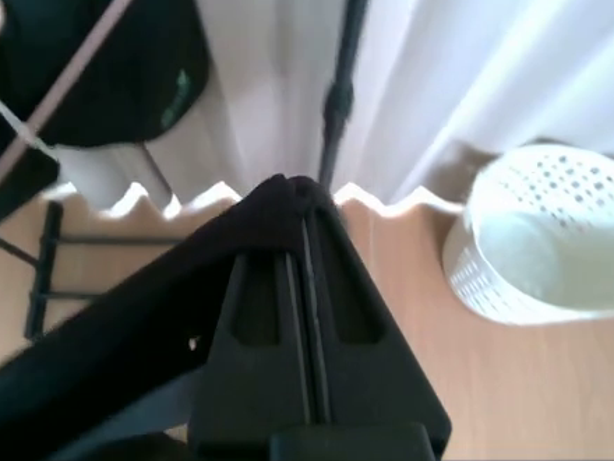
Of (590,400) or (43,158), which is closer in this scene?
(43,158)

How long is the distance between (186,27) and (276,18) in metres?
0.177

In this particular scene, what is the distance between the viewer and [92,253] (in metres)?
1.272

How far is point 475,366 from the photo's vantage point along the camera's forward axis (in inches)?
48.46

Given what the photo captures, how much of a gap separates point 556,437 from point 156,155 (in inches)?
46.29

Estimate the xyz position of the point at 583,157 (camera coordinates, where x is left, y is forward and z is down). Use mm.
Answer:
(-620, 1093, -166)

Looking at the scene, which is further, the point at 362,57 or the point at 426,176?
the point at 426,176

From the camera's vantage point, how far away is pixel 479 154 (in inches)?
43.50

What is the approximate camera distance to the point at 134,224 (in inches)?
51.51

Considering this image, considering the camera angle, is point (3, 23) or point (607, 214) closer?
point (3, 23)

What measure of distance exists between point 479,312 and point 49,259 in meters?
1.194

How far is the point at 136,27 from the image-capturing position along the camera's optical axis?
1.743ft

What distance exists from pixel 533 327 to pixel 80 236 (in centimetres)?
128.9

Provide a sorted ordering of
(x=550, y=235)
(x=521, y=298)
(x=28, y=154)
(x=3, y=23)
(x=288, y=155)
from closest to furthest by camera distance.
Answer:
(x=3, y=23)
(x=28, y=154)
(x=521, y=298)
(x=288, y=155)
(x=550, y=235)

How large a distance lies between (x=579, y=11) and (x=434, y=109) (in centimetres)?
26.1

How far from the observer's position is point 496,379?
4.016ft

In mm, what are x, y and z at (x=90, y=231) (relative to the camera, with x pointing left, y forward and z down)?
(644, 1291, 3)

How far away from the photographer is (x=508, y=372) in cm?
123.4

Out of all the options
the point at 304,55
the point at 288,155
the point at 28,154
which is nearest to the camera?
the point at 28,154

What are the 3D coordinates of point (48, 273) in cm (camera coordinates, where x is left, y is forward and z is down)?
(74.3, 123.4, 12.3)

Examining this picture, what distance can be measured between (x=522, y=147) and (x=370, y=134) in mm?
334

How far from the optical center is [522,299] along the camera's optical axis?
98.9 centimetres

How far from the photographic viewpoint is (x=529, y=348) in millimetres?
1258
